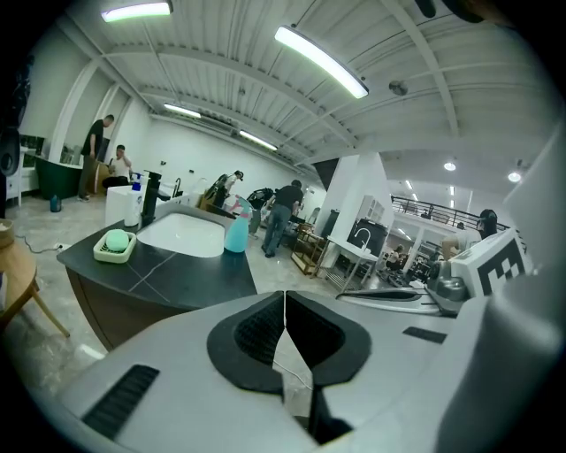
1. camera to the bottle at [238, 232] distance pls
0.46 m
2. is the point at [321, 286] closer than 0.9 m to the camera
Reply YES or NO.
NO
3. From where the camera stands, is the point at [362, 303] or the point at [202, 172] closer?
the point at [362, 303]
4. What's the z-distance of the point at [261, 107] from the camera?
2.39 m
5. What depth would a depth sensor at the camera report for the point at [380, 245]?
2.16 m
6. checking depth order, the point at [312, 166] or the point at [372, 140] nearer the camera?
the point at [372, 140]
7. What is the Euclidean distance between the point at [261, 107] and the bottle at [238, 232]?
3.32 m
